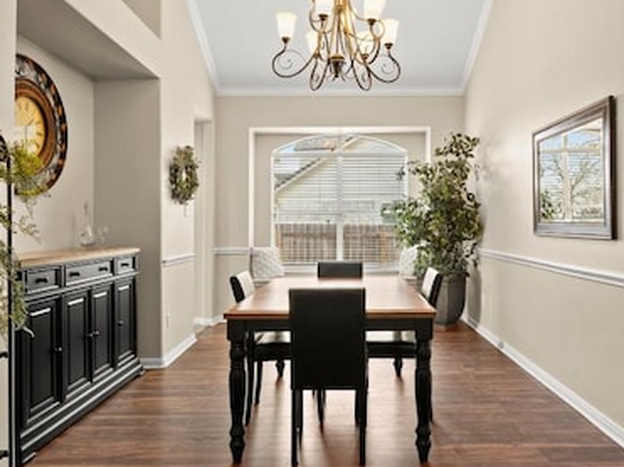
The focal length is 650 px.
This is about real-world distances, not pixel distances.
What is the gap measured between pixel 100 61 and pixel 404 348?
8.99 ft

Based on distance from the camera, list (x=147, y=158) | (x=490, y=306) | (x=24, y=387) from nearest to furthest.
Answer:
(x=24, y=387) < (x=147, y=158) < (x=490, y=306)

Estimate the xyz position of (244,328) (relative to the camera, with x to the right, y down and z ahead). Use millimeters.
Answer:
(-313, 444, 3064)

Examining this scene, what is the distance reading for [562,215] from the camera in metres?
3.95

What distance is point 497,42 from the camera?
5546 millimetres

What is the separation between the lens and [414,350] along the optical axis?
3302 mm

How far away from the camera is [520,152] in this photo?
4.91 metres

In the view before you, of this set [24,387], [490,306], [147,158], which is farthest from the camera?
[490,306]

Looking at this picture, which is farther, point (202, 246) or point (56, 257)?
point (202, 246)

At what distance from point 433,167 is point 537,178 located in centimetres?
222

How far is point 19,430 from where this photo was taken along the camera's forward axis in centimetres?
307

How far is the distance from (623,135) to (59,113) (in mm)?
3363

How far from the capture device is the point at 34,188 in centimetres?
222

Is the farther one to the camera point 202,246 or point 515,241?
point 202,246

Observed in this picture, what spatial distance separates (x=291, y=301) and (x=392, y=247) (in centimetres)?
498

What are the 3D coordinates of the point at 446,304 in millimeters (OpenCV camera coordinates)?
(1355, 715, 6492)

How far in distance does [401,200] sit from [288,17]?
14.0 feet

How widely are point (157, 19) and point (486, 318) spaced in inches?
152

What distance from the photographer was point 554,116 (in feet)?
13.4

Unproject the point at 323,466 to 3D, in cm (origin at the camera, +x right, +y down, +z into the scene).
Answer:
(6, 105, 296)

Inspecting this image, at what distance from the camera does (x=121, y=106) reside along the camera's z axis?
483cm

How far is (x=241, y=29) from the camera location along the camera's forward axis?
6050 millimetres

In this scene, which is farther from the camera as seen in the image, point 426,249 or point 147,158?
point 426,249
